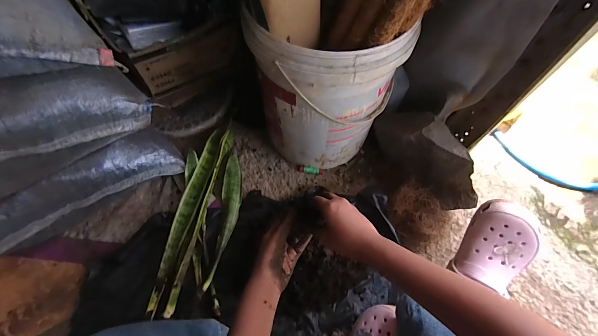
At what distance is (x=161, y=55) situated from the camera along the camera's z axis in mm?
652

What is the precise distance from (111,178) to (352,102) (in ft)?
1.63

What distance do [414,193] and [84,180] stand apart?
675 mm

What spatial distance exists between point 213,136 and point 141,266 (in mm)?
331

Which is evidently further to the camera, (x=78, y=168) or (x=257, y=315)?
(x=78, y=168)

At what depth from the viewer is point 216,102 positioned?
79.6cm

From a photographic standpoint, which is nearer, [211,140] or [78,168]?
[78,168]

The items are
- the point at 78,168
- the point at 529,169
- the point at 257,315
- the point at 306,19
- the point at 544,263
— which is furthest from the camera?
the point at 529,169

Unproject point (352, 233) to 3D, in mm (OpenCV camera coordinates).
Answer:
(71, 87, 390)

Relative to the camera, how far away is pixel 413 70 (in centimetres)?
67.4

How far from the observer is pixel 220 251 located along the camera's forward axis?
24.39 inches

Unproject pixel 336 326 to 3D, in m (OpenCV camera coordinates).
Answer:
(0.073, 0.308, 0.573)

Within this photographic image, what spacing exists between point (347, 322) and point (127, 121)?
0.56 m

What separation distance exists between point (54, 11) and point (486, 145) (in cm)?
91.8

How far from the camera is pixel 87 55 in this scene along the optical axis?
0.42 m

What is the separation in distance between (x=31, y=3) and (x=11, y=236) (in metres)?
0.43

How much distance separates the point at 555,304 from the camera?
60.0 centimetres

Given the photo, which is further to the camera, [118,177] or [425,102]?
[425,102]

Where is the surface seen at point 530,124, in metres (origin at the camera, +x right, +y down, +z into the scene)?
(0.736, -0.138, 0.934)

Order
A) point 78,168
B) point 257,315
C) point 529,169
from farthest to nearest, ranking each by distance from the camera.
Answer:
point 529,169 > point 78,168 > point 257,315

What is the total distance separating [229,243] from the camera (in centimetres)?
63.3

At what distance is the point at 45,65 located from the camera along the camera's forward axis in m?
0.41

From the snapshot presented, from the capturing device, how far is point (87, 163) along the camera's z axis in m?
0.57
